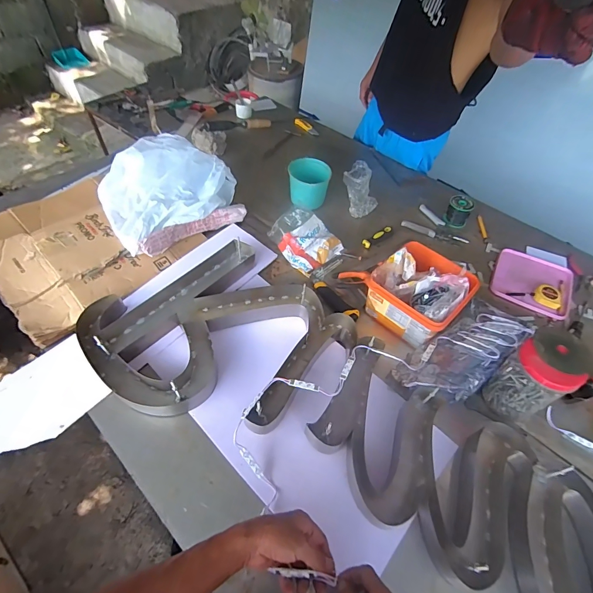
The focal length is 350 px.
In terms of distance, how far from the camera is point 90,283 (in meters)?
0.834

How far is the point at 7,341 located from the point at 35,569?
96.7cm

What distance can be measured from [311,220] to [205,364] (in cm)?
46.2

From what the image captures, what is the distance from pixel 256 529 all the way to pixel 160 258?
0.673 m

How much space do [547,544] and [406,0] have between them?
131.8cm

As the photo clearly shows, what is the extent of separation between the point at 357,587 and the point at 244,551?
158 millimetres

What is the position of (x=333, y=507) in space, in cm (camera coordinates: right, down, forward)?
(6.4, 36.0, 59.8)

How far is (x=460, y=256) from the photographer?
100.0 centimetres

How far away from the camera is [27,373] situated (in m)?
0.726

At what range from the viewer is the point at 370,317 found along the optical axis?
86.0 cm

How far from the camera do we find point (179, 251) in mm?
929

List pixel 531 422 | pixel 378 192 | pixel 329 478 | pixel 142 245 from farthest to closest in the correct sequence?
pixel 378 192
pixel 142 245
pixel 531 422
pixel 329 478

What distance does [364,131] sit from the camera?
4.477ft

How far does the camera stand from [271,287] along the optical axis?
2.790 ft

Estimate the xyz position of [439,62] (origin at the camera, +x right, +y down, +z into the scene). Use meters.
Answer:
(0.394, -0.645, 0.965)

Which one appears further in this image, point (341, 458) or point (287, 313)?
point (287, 313)

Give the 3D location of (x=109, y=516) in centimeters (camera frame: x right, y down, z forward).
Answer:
(-66.5, 78.3, 124.4)

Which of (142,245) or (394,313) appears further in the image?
(142,245)

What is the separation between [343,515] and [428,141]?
1.122m

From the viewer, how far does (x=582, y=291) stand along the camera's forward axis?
92.9 cm

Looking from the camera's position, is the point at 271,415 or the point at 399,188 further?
the point at 399,188

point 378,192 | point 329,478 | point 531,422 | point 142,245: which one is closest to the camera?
point 329,478

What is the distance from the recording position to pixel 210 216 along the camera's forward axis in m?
0.981
